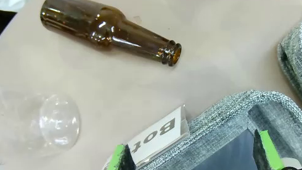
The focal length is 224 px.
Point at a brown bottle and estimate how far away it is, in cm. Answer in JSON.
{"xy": [107, 30], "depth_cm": 22.7}
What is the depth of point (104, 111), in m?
0.27
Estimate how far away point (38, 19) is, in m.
0.30
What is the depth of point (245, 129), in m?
0.23
